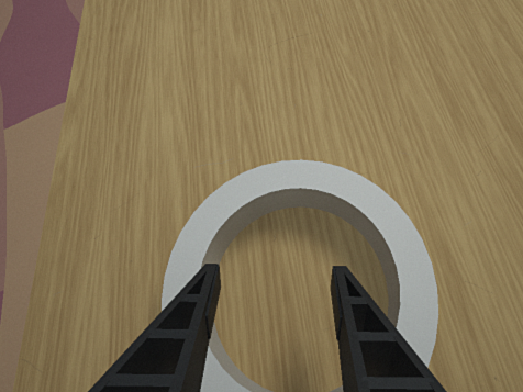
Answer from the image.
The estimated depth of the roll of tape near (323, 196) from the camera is 16.0 centimeters.
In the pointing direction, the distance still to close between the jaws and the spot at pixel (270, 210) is 5.0 centimeters.
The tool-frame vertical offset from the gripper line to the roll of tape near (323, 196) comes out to 0.5 centimeters up.
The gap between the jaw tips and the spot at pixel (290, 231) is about 4.7 centimeters.
